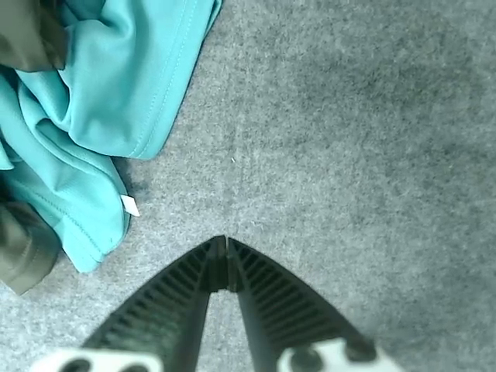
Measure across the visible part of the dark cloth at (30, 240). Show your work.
True span ≈ 5.5 cm
Edges: (30, 205), (30, 287)
Span in pixels = 287 − 205 = 82 px
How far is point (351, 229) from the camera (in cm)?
23.0
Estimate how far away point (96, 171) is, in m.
0.210
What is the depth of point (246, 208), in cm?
23.1
